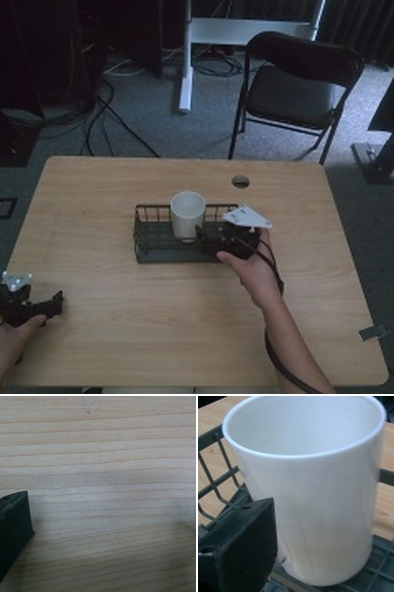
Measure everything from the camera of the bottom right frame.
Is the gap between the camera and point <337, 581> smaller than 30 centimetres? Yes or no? Yes
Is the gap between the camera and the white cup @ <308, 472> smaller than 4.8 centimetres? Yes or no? No
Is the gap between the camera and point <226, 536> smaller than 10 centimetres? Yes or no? Yes
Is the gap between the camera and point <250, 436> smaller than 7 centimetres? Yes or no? No
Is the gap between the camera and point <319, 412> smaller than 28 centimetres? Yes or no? Yes
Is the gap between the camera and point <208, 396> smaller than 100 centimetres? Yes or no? No
